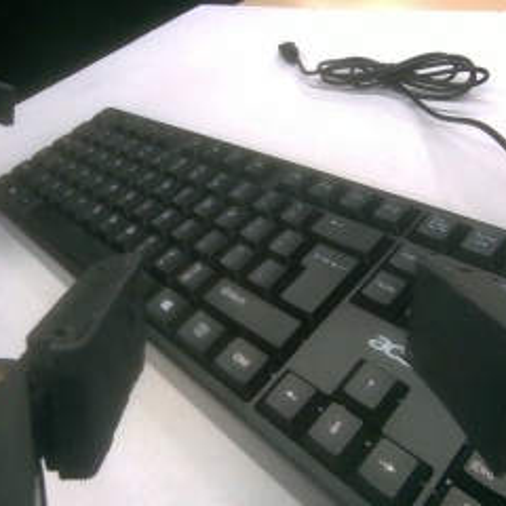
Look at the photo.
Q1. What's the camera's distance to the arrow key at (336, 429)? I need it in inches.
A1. around 5.7 inches

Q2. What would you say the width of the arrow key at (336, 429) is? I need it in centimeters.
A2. around 1.4 centimeters

